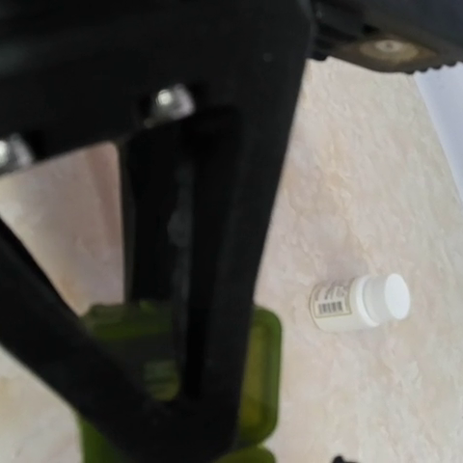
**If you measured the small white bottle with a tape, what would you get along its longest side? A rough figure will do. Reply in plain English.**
It comes to about 6 cm.

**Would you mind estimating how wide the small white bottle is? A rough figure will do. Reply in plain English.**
It's about 3 cm across.

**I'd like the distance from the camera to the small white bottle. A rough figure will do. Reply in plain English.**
Somewhere near 29 cm.

